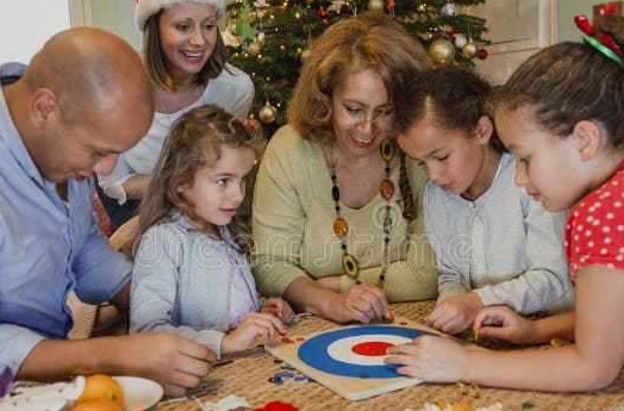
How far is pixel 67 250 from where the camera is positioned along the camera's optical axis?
1.23 m

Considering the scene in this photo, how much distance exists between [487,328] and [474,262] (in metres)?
0.30

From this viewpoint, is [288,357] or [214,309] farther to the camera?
[214,309]

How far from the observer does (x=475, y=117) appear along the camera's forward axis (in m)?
1.39

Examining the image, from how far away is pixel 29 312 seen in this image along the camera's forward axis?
1173mm

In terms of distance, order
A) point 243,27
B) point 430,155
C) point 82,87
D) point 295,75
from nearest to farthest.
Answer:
point 82,87, point 430,155, point 295,75, point 243,27

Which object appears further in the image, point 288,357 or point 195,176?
point 195,176

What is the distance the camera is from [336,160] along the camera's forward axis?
1741 mm

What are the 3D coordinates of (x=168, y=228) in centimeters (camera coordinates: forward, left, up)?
(141, 31, -5)

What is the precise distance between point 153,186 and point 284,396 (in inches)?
27.9

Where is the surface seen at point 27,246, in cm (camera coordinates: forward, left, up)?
(112, 48, -7)

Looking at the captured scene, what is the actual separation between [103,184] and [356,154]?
835 millimetres

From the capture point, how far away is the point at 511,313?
1156 mm

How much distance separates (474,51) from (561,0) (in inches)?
33.6

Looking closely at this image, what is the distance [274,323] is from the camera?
1196 mm

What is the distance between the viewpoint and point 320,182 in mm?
1732

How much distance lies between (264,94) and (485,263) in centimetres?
202

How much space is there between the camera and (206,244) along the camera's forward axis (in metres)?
1.45

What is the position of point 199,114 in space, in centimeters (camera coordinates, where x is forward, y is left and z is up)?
(152, 26, 21)

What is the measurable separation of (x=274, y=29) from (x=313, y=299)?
6.87ft

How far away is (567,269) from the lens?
130 cm

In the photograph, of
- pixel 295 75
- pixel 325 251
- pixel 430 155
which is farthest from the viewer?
pixel 295 75
